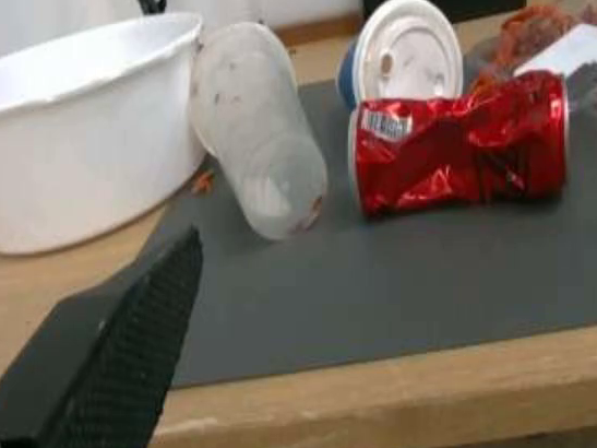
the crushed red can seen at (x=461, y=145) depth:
32.0 centimetres
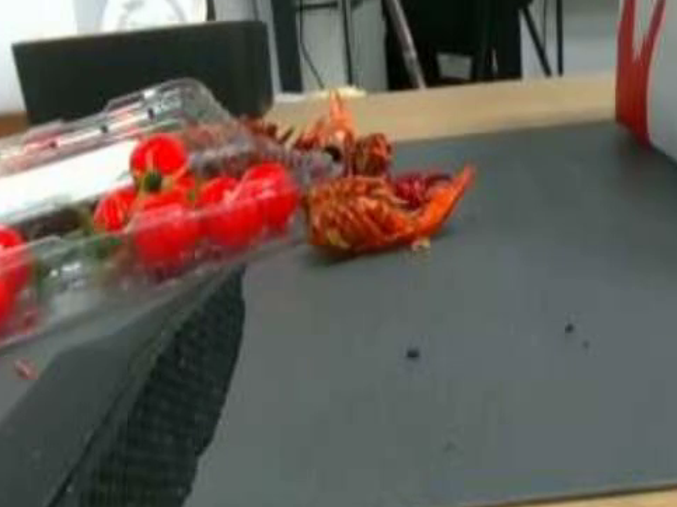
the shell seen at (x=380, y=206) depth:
35.0 centimetres
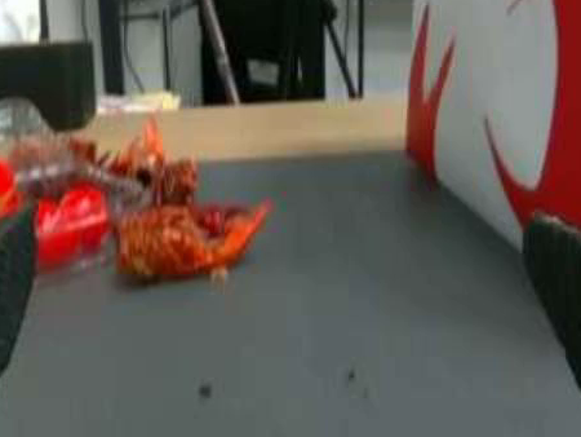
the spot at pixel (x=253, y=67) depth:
277.9 centimetres
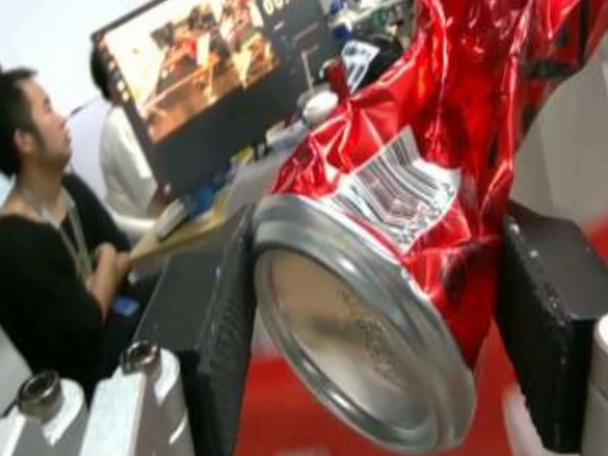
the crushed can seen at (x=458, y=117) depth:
10.1 centimetres
